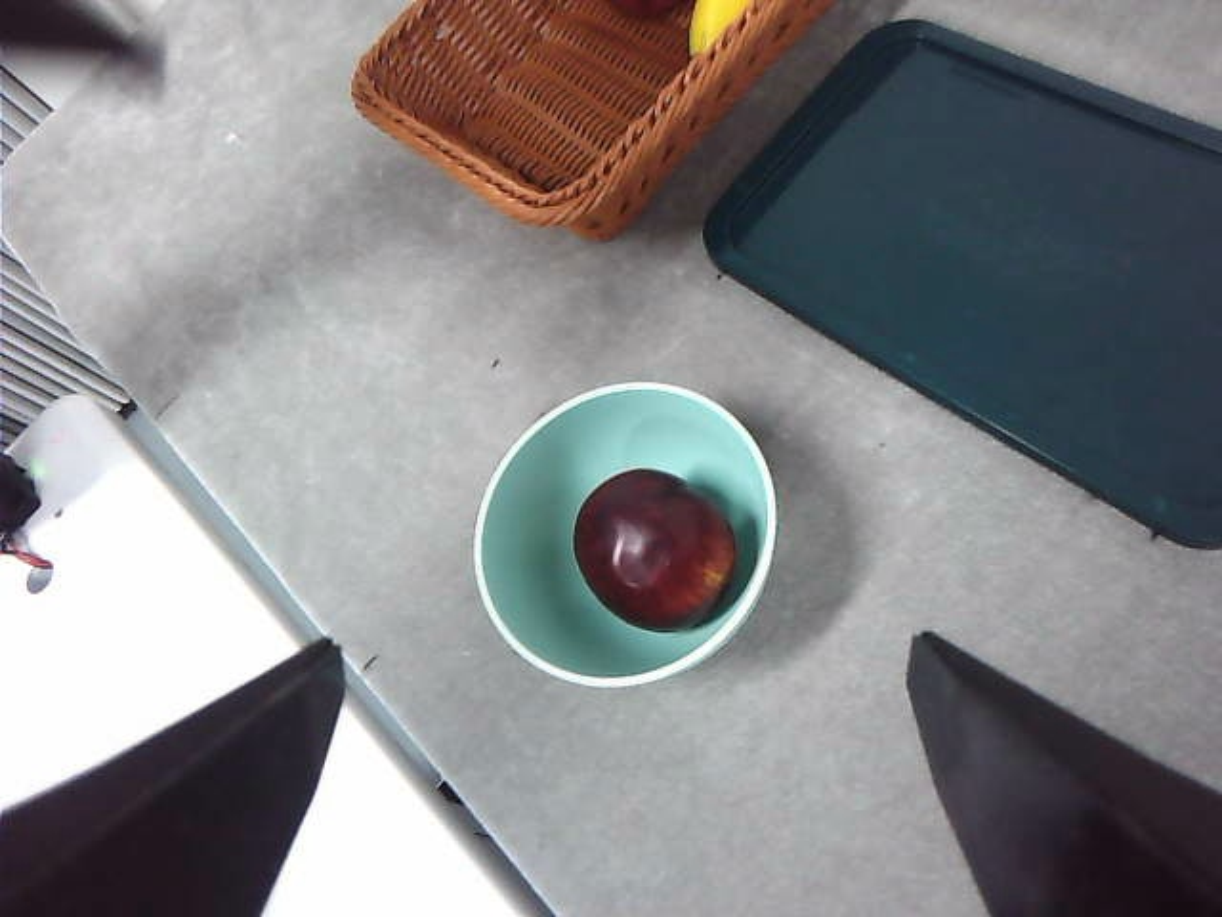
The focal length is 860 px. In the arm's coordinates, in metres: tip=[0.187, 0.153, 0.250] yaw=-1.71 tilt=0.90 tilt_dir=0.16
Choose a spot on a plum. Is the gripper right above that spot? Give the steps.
Plum: at (657, 547)
Where the gripper would land: (838, 812)
Offset right in the picture ≈ -0.048 m
Offset up in the picture ≈ 0.086 m
Picture right, in the arm's axes = (cos(yaw), sin(yaw)) = (cos(-1.71), sin(-1.71)) = (-0.139, -0.990)
Picture up, in the arm's axes = (-sin(yaw), cos(yaw)) = (0.990, -0.139)
Move = offset right × picture right + offset up × picture up = -0.048 × (-0.139, -0.990) + 0.086 × (0.990, -0.139) = (0.092, 0.036) m
Target = tip + move = (0.187, 0.153) + (0.092, 0.036) = (0.279, 0.189) m
Distance to move = √(0.092² + 0.036²) = 0.099 m
Lined up (within 0.02 m)? 0.099 ≥ 0.02, so no
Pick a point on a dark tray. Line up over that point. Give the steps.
Dark tray: at (991, 251)
Where the gripper would land: (838, 812)
Offset right in the picture ≈ 0.091 m
Offset up in the picture ≈ 0.225 m
Picture right, in the arm's axes = (cos(yaw), sin(yaw)) = (cos(-1.71), sin(-1.71)) = (-0.139, -0.990)
Picture up, in the arm's axes = (-sin(yaw), cos(yaw)) = (0.990, -0.139)
Move = offset right × picture right + offset up × picture up = 0.091 × (-0.139, -0.990) + 0.225 × (0.990, -0.139) = (0.210, -0.121) m
Target = tip + move = (0.187, 0.153) + (0.210, -0.121) = (0.397, 0.032) m
Distance to move = √(0.210² + (-0.121)²) = 0.242 m
Already lined up (within 0.02 m)? 0.242 ≥ 0.02, so no
